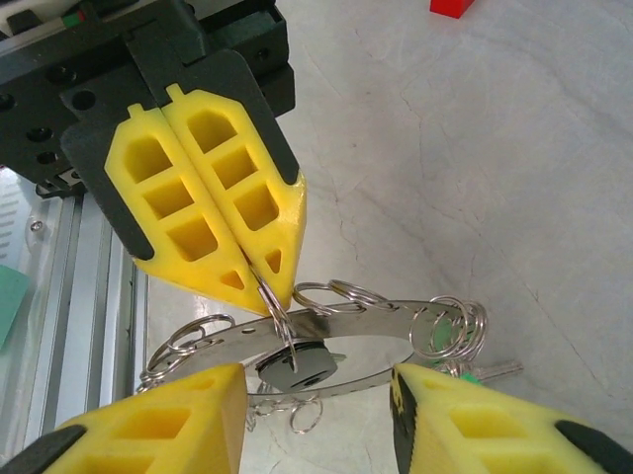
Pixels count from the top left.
- How far back from the lens is the surface at <545, 254>? I need it in centimetres.
- 25.1 centimetres
- quick check: the surface at <338, 178> or the surface at <143, 394> closer to cam?
- the surface at <143, 394>
- Estimate the camera's range to the surface at <609, 58>. I need it in centimetres.
- 31.9 centimetres
- How far away from the viewer does the surface at <354, 82> sit? I need it in centimetres.
- 35.1 centimetres
- depth from camera for the surface at <583, 406>
I need it in centimetres.
- 20.9 centimetres
- Give me the range from the camera to the surface at <145, 400>. I need it in centimetres.
- 7.2 centimetres
